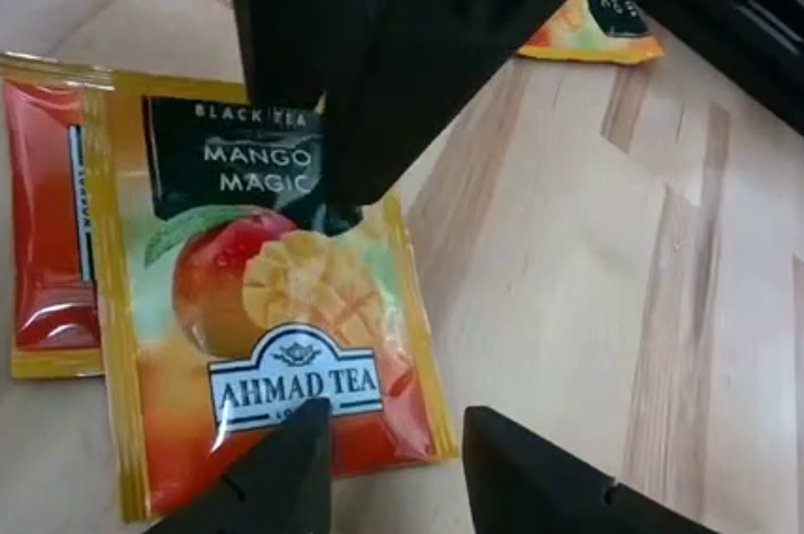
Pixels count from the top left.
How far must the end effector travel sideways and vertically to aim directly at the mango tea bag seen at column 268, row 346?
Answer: left 2.4 centimetres, up 1.3 centimetres
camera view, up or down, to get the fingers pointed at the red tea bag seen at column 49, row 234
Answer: up
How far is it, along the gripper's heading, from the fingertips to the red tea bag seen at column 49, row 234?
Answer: 0.8 centimetres
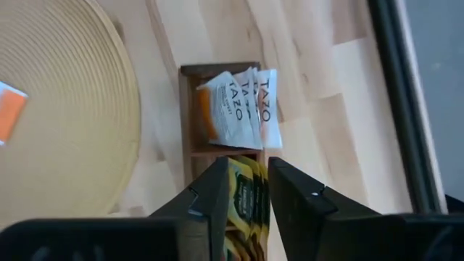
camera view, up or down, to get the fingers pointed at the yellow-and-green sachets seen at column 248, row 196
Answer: down
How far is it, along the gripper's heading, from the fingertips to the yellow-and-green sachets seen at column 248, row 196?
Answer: 7.3 centimetres
